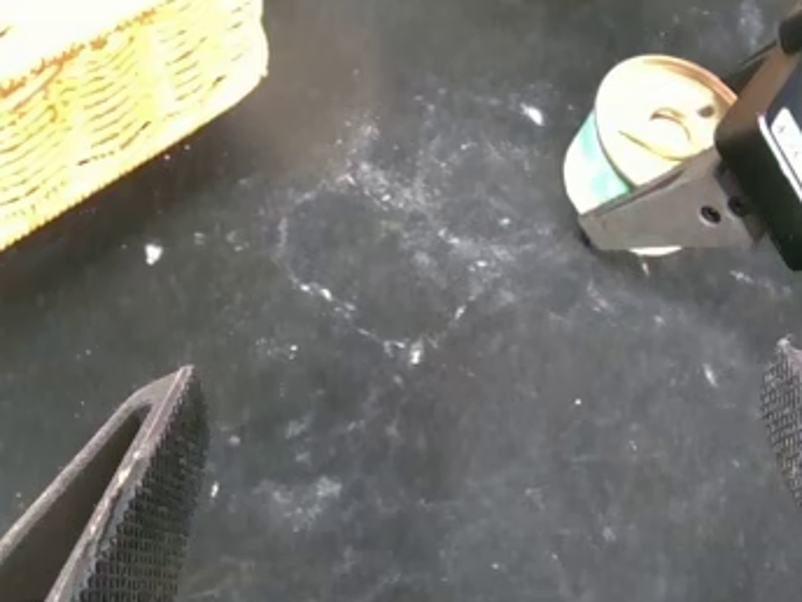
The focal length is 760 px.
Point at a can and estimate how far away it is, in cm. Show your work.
Location: (663, 99)
Edge pixels: (565, 162), (715, 77)
Size in pixels = sqrt((715 - 565)^2 + (162 - 77)^2) = 172 px
Real size: about 6.3 cm
Distance = focal length * real size / size in pixels = 760 * 6.3 / 172 = 27.8 cm
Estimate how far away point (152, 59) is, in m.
0.22
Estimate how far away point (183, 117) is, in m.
0.25
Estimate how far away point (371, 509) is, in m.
0.23
